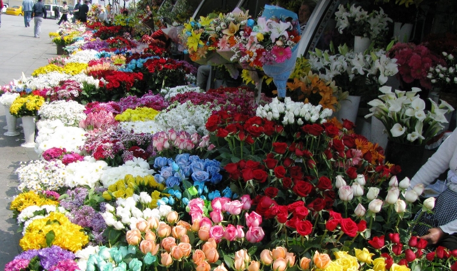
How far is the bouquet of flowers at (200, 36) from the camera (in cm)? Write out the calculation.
Opposite edges: (200, 16), (200, 59)
Actual size ≈ 36.0 cm
Size in the image = 59 - 16 = 43 px
Focal length ≈ 390 px
Depth = focal length × actual size / size in the image = 390 × 36.0 / 43 = 326.5 cm
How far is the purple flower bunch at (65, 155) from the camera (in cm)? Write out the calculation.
Opposite edges: (43, 151), (82, 160)
Actual size ≈ 33.1 cm
Size in the image = √((82 - 43)² + (160 - 151)²) = 40 px
Depth = focal length × actual size / size in the image = 390 × 33.1 / 40 = 322.7 cm
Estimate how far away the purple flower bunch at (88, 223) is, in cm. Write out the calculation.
Opposite edges: (72, 210), (104, 242)
Actual size ≈ 27.4 cm
Size in the image = √((104 - 72)² + (242 - 210)²) = 45 px
Depth = focal length × actual size / size in the image = 390 × 27.4 / 45 = 237.5 cm
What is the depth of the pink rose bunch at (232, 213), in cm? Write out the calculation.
Opposite edges: (191, 222), (262, 218)
Actual size ≈ 31.6 cm
Size in the image = √((262 - 191)² + (222 - 218)²) = 71 px
Depth = focal length × actual size / size in the image = 390 × 31.6 / 71 = 173.6 cm
